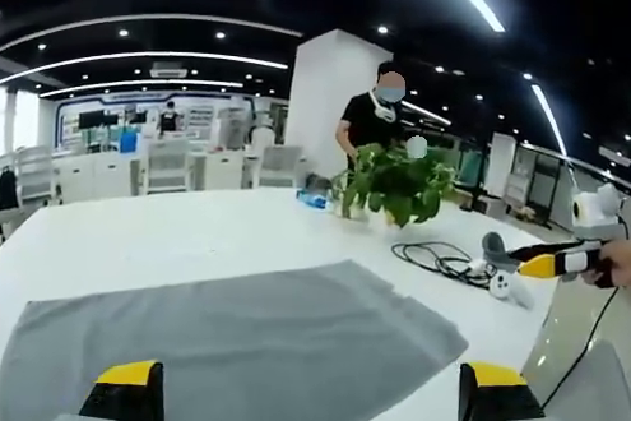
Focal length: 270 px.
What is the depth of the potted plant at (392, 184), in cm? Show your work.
Physical size ≈ 22.2 cm
Opposite edges: (387, 221), (397, 148)
Size in the image = √((397 − 387)² + (221 − 148)²) = 74 px
Depth = focal length × physical size ÷ size in the image = 270 × 22.2 ÷ 74 = 81.0 cm
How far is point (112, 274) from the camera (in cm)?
41.0
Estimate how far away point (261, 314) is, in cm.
40.4
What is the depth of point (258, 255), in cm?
59.6
